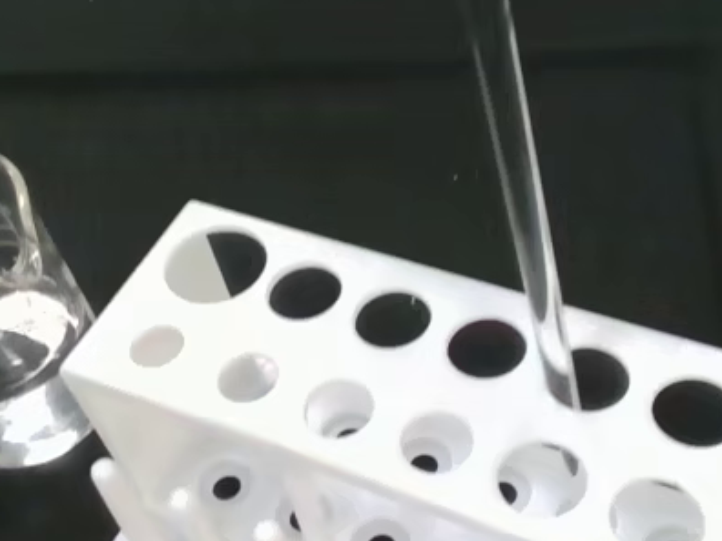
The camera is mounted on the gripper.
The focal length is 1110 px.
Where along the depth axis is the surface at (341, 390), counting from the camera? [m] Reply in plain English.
Relative to the camera, the surface at (341, 390) sits at a depth of 0.30 m.

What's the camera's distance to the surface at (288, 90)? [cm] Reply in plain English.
In camera coordinates, the surface at (288, 90) has a depth of 52 cm.

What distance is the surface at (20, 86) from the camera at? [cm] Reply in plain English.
The camera is separated from the surface at (20, 86) by 54 cm.

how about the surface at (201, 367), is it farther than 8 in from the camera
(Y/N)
Y.

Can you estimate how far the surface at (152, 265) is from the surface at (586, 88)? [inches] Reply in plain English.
A string stretched from the surface at (586, 88) to the surface at (152, 265) would measure 9 in.

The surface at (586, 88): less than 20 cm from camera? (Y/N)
N.

